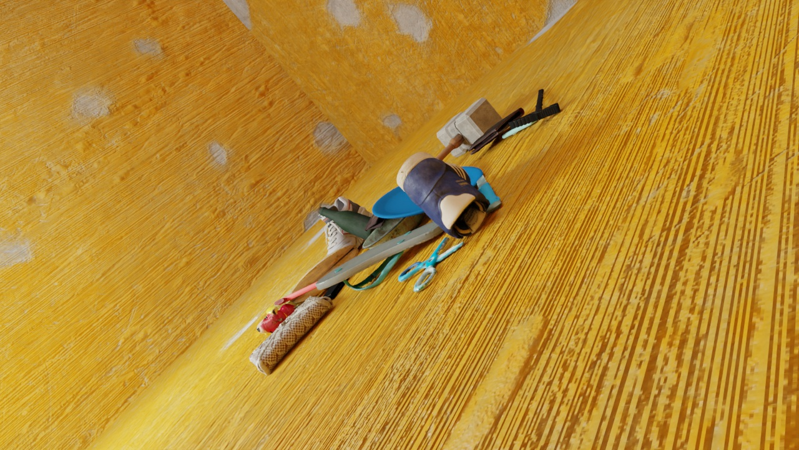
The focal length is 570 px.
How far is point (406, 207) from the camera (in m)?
1.093
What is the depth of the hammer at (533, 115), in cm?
120.1
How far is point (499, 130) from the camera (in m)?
1.238
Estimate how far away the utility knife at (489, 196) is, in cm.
93.2
